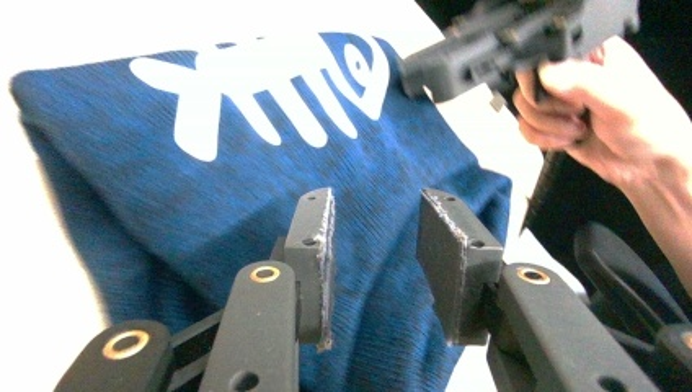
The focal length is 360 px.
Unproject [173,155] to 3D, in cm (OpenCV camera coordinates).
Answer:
(-6.1, -1.4, 12.5)

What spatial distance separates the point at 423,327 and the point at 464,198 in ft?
0.290

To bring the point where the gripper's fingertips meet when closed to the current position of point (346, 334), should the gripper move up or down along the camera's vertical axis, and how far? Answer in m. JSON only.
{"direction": "down", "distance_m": 0.046}

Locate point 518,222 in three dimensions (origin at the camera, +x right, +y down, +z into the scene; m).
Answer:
(0.146, 0.023, 0.301)

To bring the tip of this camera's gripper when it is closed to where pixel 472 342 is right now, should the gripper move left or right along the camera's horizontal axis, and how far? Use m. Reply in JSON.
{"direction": "right", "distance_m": 0.019}

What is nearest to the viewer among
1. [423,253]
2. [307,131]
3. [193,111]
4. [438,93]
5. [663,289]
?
[423,253]

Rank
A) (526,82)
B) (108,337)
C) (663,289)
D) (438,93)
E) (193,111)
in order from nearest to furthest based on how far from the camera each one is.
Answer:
(108,337), (193,111), (438,93), (526,82), (663,289)

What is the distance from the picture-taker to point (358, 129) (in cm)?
17.6

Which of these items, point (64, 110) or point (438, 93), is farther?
point (438, 93)

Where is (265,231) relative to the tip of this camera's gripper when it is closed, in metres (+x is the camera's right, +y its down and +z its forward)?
(-0.038, 0.005, 0.010)

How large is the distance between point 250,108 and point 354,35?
3.57 inches

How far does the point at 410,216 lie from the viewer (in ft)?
0.559

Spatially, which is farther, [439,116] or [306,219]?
[439,116]

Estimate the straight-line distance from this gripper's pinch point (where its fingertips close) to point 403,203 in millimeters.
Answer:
61

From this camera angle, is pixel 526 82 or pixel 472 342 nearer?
pixel 472 342

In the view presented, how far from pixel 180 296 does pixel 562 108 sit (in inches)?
9.21

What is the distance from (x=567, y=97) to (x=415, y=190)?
11.5 cm

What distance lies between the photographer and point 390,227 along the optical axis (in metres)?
0.160

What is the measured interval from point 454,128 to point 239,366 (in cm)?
30.2

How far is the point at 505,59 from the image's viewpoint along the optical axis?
0.186 meters

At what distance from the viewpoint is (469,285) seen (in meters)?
0.076

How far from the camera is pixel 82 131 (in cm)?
11.5

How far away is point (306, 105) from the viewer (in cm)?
16.2

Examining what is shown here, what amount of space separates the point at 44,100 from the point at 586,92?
25.7cm

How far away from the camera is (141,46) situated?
167 millimetres

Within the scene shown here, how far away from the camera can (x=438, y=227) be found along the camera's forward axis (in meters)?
0.090

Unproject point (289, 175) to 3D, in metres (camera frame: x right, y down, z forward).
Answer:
(-0.023, -0.009, 0.146)
